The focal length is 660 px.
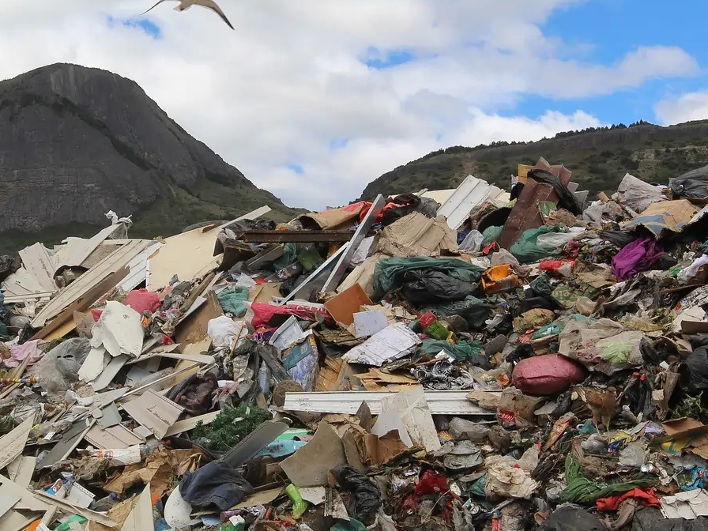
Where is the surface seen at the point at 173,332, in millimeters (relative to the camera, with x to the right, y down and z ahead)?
(-2098, 784, 7726)

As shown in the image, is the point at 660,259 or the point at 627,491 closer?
the point at 627,491

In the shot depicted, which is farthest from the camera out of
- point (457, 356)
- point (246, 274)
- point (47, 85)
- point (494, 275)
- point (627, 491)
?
point (47, 85)

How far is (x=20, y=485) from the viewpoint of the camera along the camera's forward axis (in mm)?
5322

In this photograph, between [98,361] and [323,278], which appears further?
[323,278]

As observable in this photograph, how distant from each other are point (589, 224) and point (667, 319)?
3618mm

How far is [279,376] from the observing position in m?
6.25

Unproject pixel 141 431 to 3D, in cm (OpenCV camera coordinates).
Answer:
(-190, 149, 592)

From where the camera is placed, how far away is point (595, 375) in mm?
5042

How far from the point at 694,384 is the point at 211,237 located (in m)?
7.71

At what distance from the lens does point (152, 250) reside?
1059cm

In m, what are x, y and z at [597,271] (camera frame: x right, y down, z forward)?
(2.60, 0.06, 6.90)

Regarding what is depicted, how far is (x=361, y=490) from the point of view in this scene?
4.44 metres

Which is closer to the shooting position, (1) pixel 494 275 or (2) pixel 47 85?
(1) pixel 494 275

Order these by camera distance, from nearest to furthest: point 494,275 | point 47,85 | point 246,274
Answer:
point 494,275, point 246,274, point 47,85

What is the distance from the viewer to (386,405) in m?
5.32

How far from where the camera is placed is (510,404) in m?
5.17

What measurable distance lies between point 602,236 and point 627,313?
5.83ft

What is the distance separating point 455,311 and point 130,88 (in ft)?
208

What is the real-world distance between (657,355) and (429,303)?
282cm

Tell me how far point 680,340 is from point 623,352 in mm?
415

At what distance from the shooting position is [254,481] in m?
4.95

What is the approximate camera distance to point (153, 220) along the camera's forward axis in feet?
157
